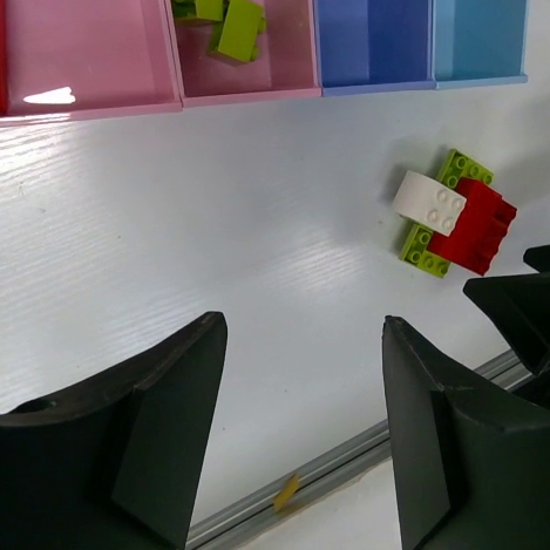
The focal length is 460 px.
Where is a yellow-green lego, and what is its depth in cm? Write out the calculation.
Location: (235, 36)
Edges: (221, 23), (258, 33)
Size in the image = √((258 − 221)² + (33 − 23)²) = 38 px
Actual size ≈ 2.1 cm
Depth = focal length × actual size / size in the image = 460 × 2.1 / 38 = 25.4 cm
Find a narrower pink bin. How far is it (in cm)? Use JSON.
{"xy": [284, 69], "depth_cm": 28.0}
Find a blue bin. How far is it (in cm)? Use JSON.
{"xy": [479, 21], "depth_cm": 32.2}
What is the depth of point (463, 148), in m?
0.387
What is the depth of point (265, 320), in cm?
36.2
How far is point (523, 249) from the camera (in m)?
0.455
